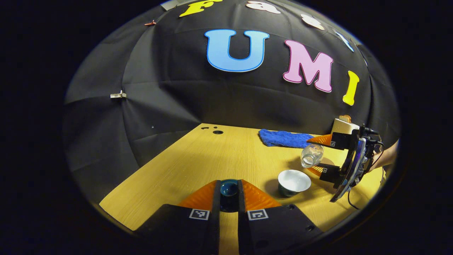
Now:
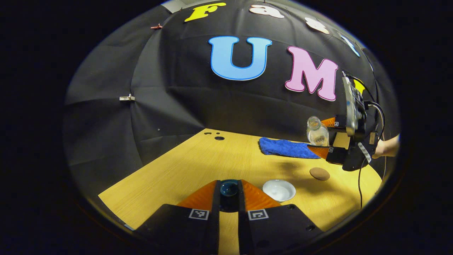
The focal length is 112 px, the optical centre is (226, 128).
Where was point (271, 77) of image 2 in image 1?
[269, 68]
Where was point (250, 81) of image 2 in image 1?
[248, 73]
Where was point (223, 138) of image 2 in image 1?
[222, 132]
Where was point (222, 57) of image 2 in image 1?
[219, 49]
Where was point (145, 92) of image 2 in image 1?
[137, 88]
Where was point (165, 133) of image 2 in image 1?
[159, 130]
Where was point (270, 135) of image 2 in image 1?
[269, 127]
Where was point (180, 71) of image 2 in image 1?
[174, 65]
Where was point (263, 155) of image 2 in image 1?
[265, 147]
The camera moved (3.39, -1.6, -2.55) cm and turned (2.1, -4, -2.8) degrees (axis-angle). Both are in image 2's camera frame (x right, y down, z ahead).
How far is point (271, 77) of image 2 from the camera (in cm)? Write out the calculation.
Match in image 1: (269, 68)
Lens distortion: too large to triangulate
Depth by eye ≈ 48.7 cm
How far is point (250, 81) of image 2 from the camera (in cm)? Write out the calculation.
Match in image 1: (248, 73)
Lens distortion: too large to triangulate
Depth by eye ≈ 52.4 cm
